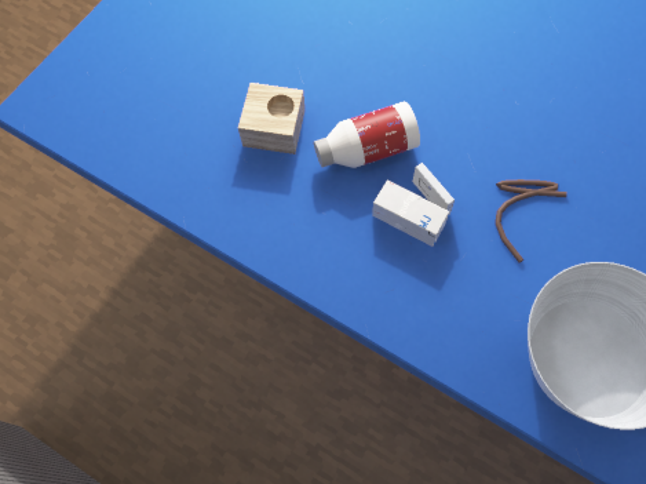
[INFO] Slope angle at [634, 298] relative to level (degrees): 75
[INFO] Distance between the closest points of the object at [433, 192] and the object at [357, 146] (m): 0.026
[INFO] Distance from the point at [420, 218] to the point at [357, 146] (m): 0.102
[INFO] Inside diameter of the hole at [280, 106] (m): 0.030
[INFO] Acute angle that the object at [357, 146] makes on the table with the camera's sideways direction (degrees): 20
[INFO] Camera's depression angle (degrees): 68
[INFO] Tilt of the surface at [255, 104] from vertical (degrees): 90
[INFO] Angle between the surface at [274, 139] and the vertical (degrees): 1
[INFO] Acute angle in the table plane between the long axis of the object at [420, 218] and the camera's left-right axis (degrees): 31
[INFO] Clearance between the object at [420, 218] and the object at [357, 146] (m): 0.032
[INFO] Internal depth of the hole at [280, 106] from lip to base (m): 0.014
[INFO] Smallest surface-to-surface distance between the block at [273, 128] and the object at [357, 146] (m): 0.022
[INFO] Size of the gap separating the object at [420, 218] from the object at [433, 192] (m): 0.005
